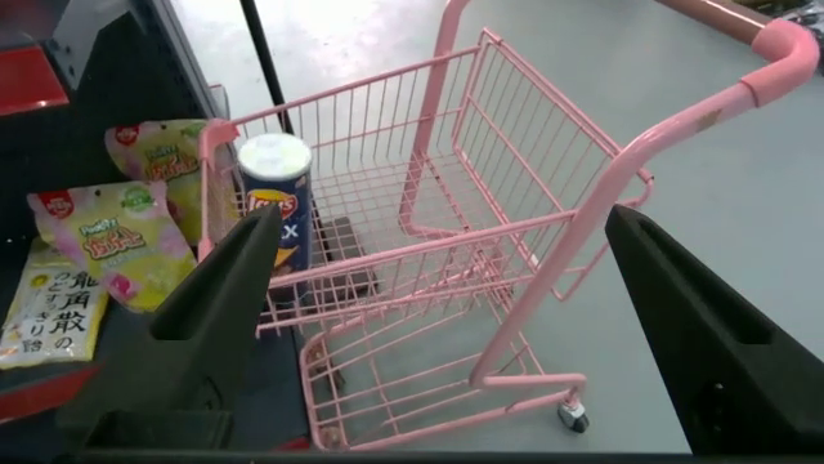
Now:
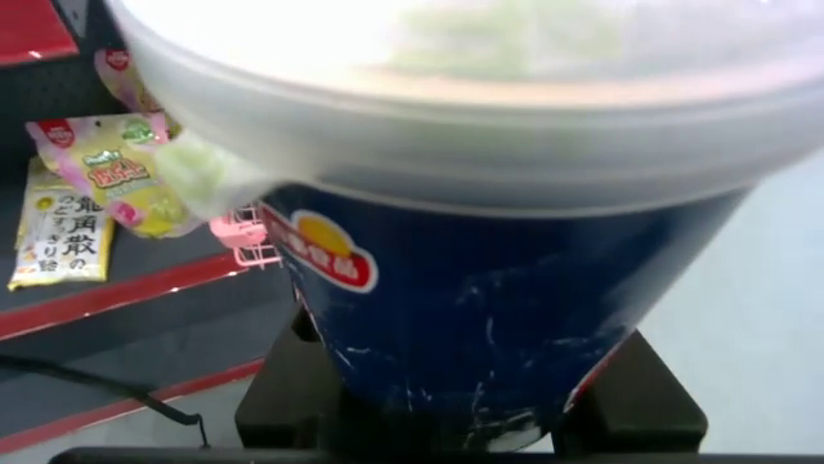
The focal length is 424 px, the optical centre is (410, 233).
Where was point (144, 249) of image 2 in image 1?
[137, 325]
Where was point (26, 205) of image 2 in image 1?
[21, 283]
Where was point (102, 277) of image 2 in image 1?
[87, 357]
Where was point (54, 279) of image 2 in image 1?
[36, 360]
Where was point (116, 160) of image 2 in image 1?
[113, 229]
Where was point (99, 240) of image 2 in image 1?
[90, 316]
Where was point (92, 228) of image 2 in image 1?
[84, 304]
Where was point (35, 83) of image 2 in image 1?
[46, 161]
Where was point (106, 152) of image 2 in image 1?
[103, 221]
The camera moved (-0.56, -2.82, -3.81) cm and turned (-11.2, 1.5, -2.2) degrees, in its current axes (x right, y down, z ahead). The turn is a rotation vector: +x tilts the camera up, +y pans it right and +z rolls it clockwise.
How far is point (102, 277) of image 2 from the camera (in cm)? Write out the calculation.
Same point in image 1: (87, 357)
Lens distortion: small
Without the rotation = (87, 357) rotated by (11.2, -1.5, 2.2) degrees = (78, 260)
Shift in x = 78 - 102 = -24 px
Pixels from centre = 78 - 410 = -332 px
Depth = (focal length * move right - pixels from centre * move ahead) / shift = (424 * (-0.56) - (-332) * (-3.81)) / (-24) = (-237.44 - 1264.92) / (-24) = -1502.36 / (-24) = 62.6 cm
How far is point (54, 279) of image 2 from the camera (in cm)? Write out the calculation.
Same point in image 1: (36, 360)
Lens distortion: small
Without the rotation = (36, 360) rotated by (11.2, -1.5, 2.2) degrees = (27, 261)
Shift in x = 27 - 54 = -27 px
Pixels from centre = 27 - 410 = -383 px
Depth = (focal length * move right - pixels from centre * move ahead) / shift = (424 * (-0.56) - (-383) * (-3.81)) / (-27) = (-237.44 - 1459.23) / (-27) = -1696.67 / (-27) = 62.8 cm
